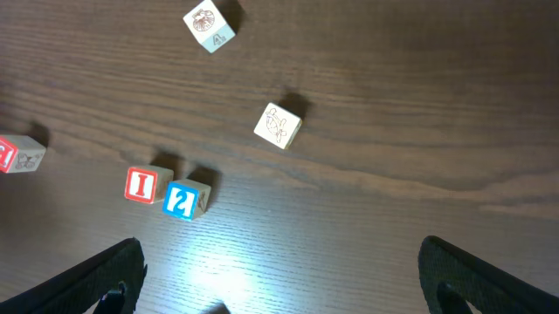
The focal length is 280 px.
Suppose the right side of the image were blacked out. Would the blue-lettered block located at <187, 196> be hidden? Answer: no
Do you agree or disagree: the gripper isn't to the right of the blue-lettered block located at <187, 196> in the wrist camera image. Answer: disagree
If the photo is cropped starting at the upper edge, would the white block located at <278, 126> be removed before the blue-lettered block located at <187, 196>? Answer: yes
